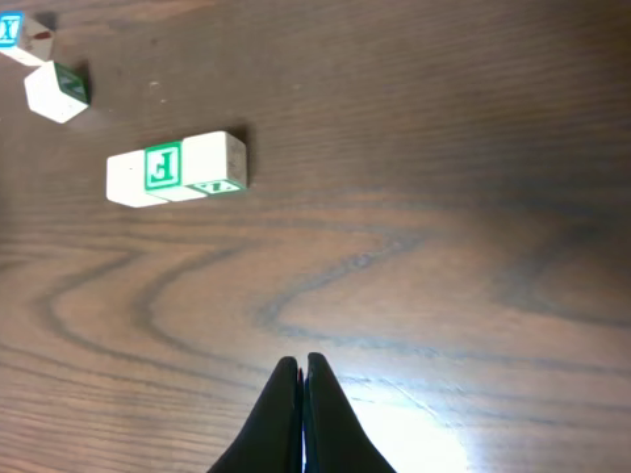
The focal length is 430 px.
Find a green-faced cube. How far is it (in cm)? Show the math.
Position in the image: (57, 92)
Opposite edges: (30, 108), (78, 77)
Size in pixels = sqrt((78 - 30)^2 + (108 - 77)^2) = 57 px
True size: about 4.4 cm
Distance = focal length * true size / size in pixels = 430 * 4.4 / 57 = 33.2 cm
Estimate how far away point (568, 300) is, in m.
0.207
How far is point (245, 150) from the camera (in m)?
0.279
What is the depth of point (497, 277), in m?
0.220
